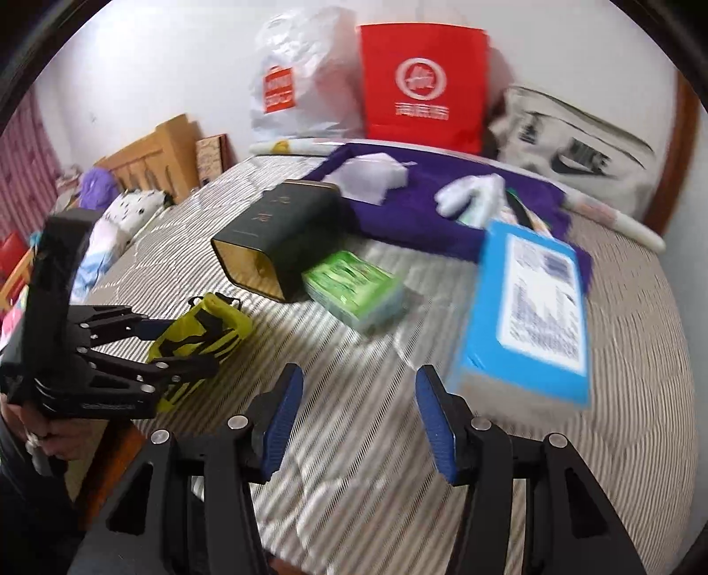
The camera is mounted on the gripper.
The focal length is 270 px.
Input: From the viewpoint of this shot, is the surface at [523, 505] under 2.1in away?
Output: no
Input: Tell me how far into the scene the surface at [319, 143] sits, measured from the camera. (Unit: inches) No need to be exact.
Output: 18
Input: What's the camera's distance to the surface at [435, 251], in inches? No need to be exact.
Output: 11
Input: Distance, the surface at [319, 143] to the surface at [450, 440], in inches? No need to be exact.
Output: 21
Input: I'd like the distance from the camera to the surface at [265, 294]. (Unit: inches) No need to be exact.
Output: 10
